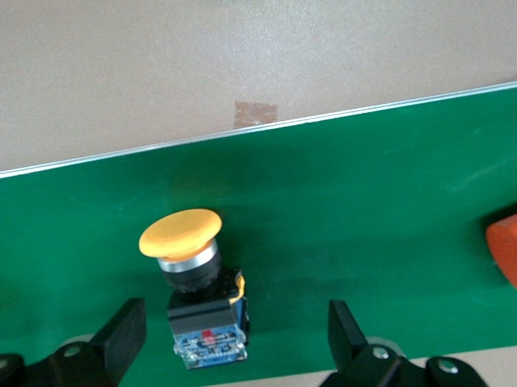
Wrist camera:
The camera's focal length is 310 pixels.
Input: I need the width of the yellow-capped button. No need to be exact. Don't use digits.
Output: four centimetres
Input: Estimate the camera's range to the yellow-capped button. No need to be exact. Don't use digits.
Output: fourteen centimetres
